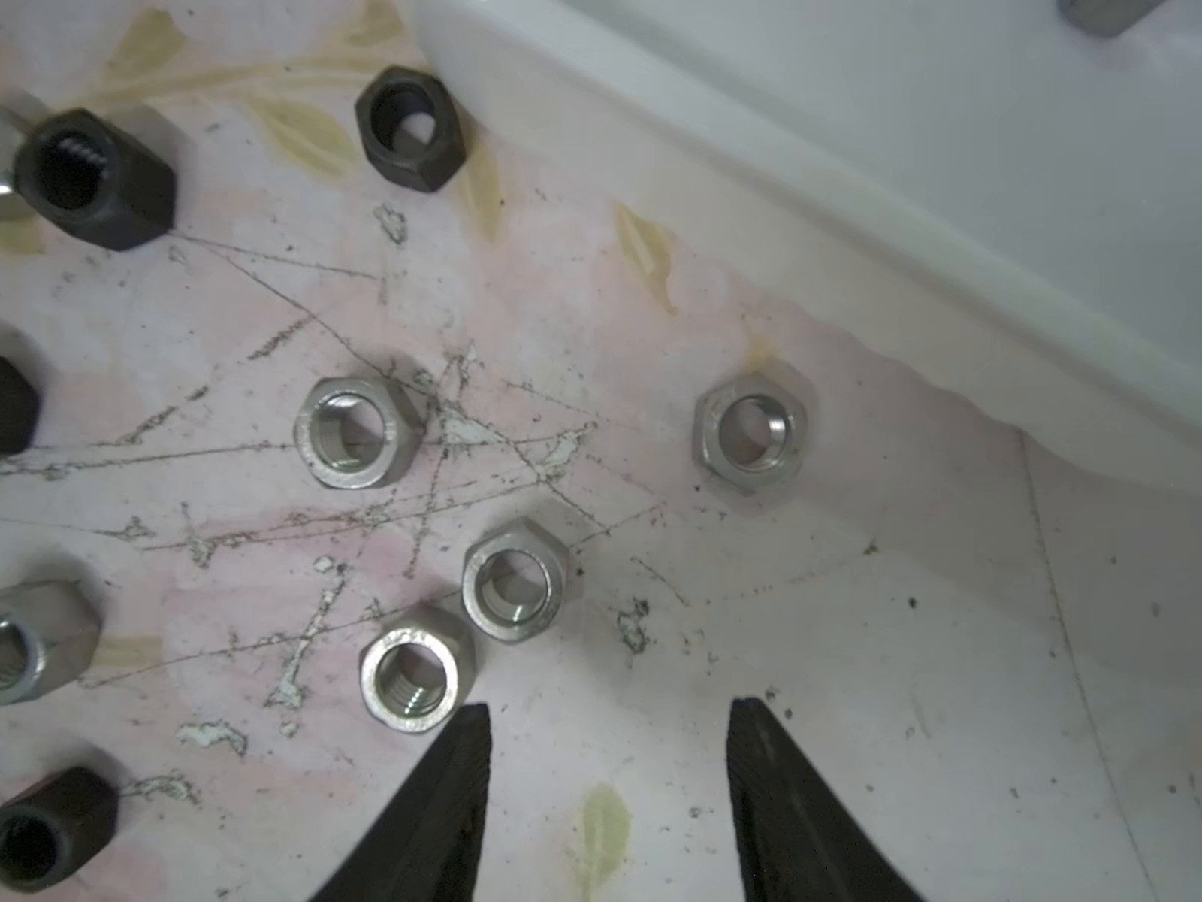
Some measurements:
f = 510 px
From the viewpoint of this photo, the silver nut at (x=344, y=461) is 11.9 centimetres away.
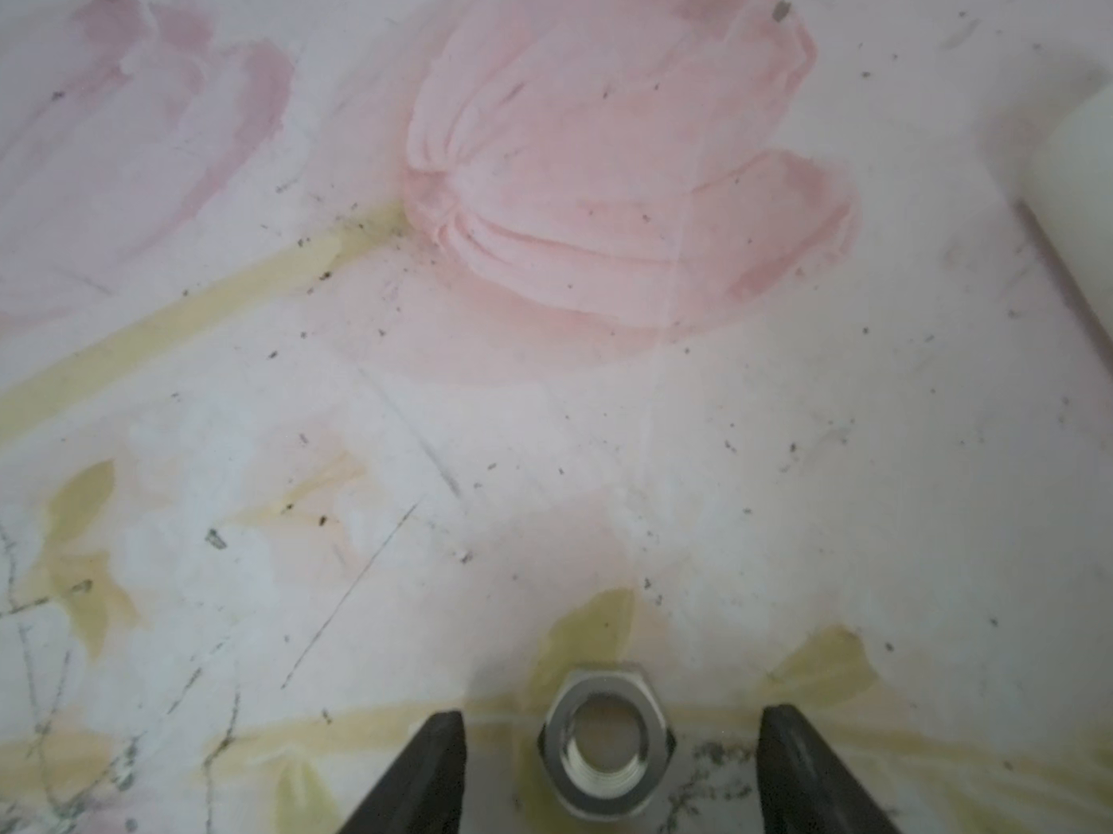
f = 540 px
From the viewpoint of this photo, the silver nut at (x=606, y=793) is 9.2 centimetres away.
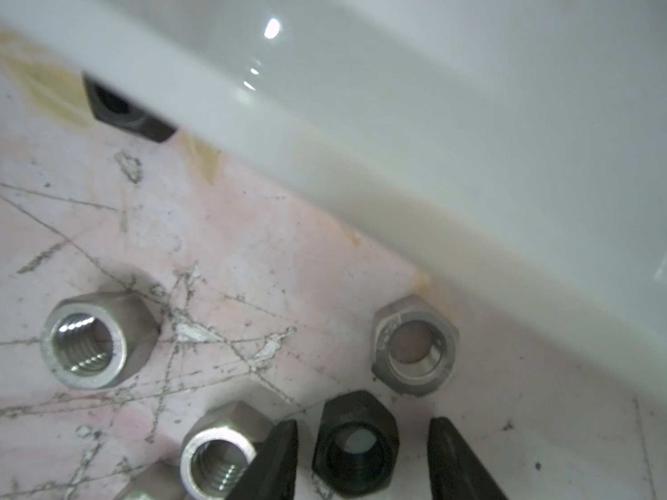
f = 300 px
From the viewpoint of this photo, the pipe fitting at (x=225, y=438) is 8.6 centimetres away.
